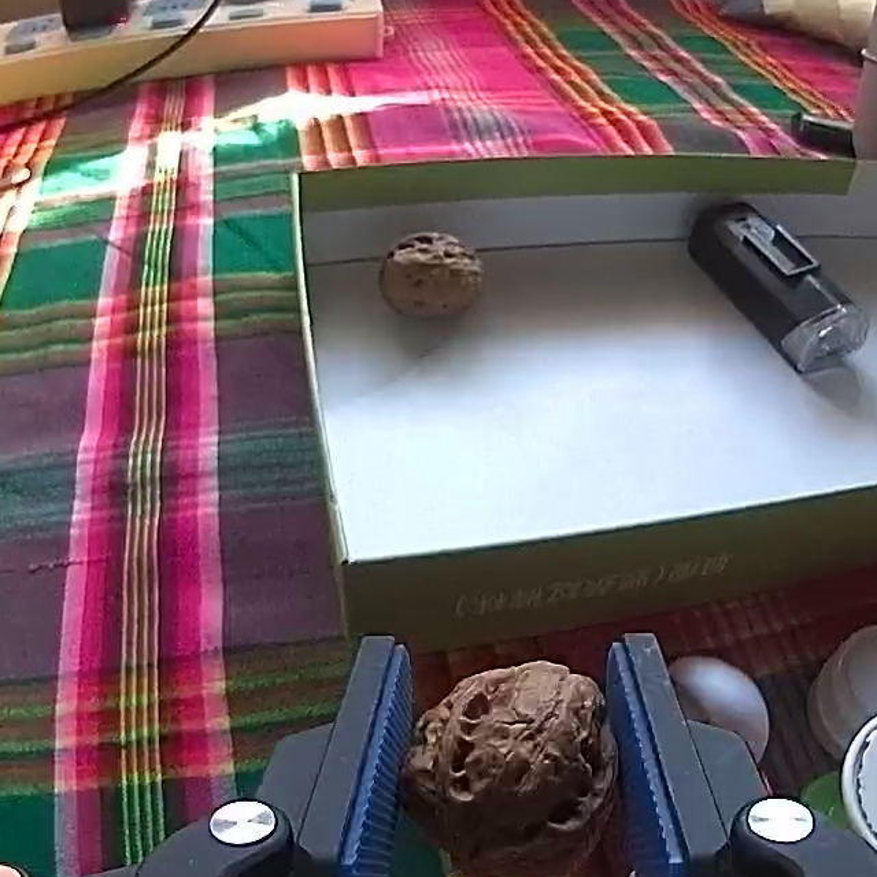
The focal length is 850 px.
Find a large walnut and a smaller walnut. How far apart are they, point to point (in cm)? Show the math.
Large walnut: pixel (513, 785), depth ≈ 9.5 cm
Smaller walnut: pixel (430, 272), depth ≈ 23.0 cm
Difference across the image ≈ 9.1 cm
Depth difference = 23.0 − 9.5 = 13.5 cm
Distance = √(difference across the image² + depth difference²) = √(9.1² + 13.5²) = 16.3 cm
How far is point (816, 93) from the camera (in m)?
0.43
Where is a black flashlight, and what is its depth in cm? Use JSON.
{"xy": [777, 285], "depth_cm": 24.9}
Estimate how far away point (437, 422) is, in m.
0.22
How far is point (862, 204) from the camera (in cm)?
29.7
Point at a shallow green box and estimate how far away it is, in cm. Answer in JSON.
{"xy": [574, 584], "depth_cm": 16.8}
